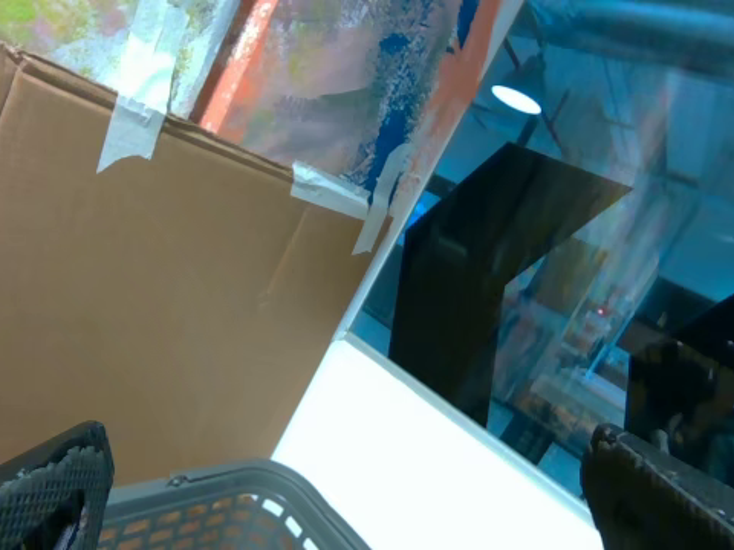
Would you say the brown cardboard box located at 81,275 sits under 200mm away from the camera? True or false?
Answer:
false
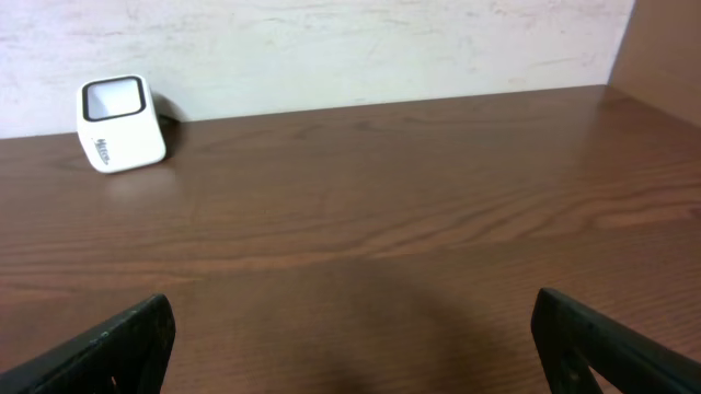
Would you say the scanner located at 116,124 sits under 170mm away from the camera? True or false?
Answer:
false
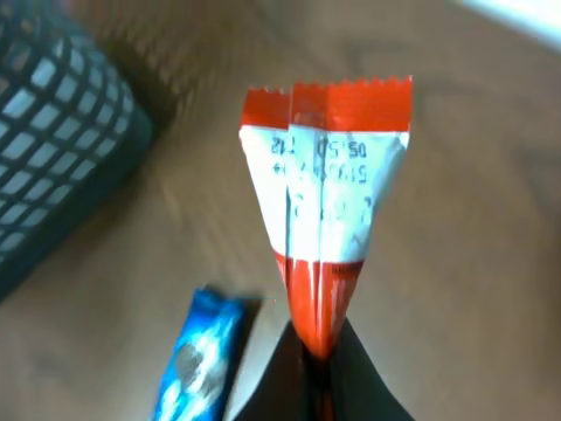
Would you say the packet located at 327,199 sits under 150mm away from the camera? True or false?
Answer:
true
